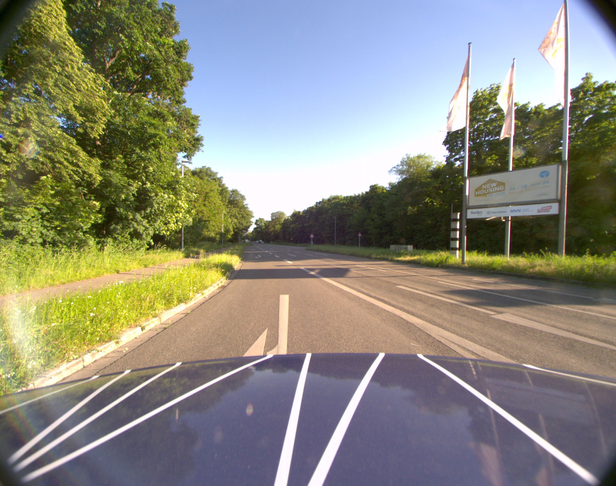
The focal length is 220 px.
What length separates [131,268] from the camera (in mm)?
10539

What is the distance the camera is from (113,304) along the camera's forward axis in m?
4.30

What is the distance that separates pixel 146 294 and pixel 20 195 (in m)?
10.7

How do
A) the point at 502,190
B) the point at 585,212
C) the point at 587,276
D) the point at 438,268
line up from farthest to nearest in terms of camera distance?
the point at 585,212, the point at 438,268, the point at 502,190, the point at 587,276

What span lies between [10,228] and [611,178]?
40651 mm

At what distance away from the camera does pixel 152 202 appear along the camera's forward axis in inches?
536

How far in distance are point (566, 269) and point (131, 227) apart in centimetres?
1996

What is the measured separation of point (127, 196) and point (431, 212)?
121ft

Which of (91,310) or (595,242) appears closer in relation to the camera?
(91,310)

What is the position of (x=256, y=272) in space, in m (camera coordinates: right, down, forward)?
(-2.85, 1.48, 11.74)

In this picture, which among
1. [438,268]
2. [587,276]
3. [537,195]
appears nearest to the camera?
[587,276]

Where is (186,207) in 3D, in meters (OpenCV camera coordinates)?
(-9.08, -2.83, 16.03)

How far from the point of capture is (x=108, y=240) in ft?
40.2

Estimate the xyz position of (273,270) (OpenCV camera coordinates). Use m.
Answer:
(-2.10, 1.45, 12.57)

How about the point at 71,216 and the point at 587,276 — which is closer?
the point at 587,276

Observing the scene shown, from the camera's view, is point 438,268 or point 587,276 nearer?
point 587,276

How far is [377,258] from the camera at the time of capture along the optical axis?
17.6 meters

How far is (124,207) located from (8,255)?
617cm

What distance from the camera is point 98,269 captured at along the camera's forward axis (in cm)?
891

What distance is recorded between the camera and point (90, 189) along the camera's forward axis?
12.1 m

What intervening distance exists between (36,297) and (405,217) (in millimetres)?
37896

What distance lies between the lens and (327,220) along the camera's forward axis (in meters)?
66.6

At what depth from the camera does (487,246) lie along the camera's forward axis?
25453mm
